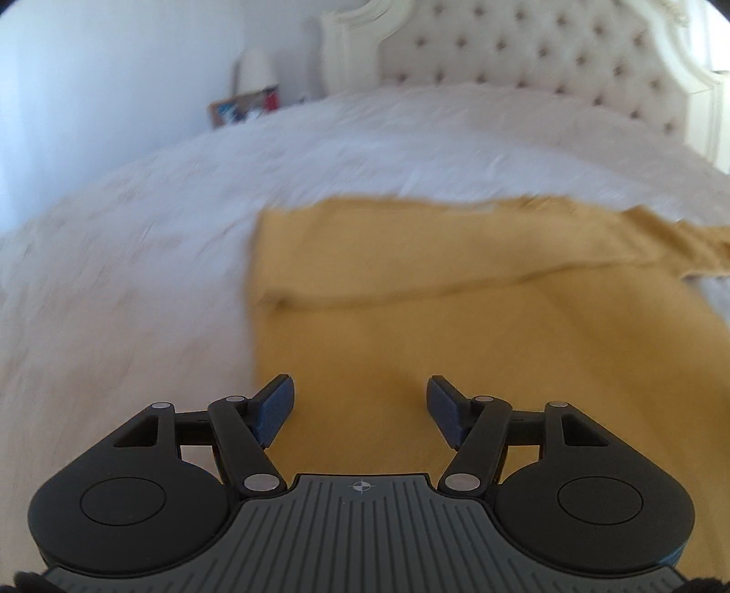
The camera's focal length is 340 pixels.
I'd like the distance from the camera to the spot at pixel <547, 465>. (Unit: centimetres) Just the number.
6.2
Do you have the sweater in sight?
Yes.
distance camera the spot at pixel <142, 543>
(Unit: centimetres) Just the number.
3.8
